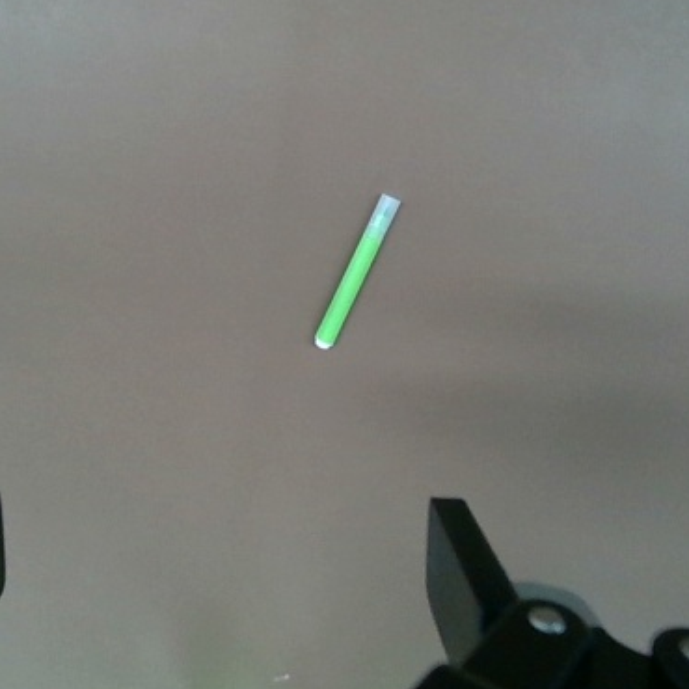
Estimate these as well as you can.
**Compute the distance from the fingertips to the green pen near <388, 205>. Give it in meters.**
0.42

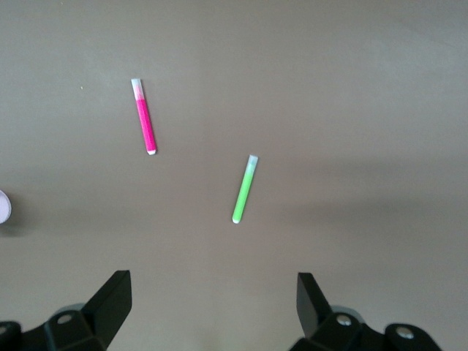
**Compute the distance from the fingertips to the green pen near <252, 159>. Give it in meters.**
0.37

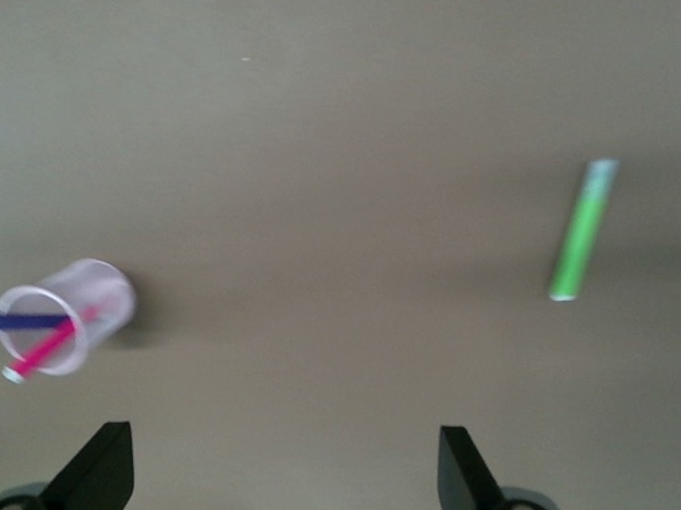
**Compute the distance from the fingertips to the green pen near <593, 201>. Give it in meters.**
0.39

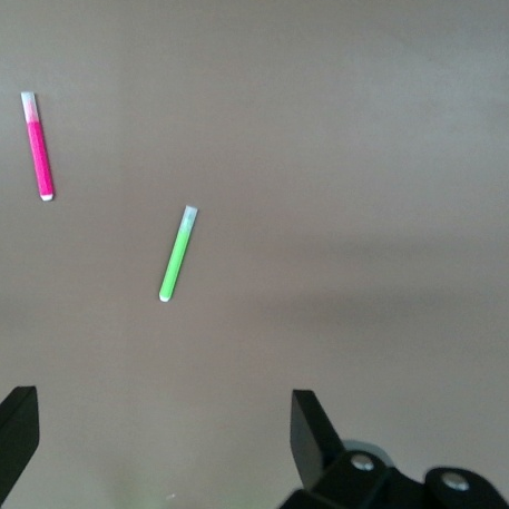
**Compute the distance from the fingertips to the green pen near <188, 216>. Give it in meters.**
0.41

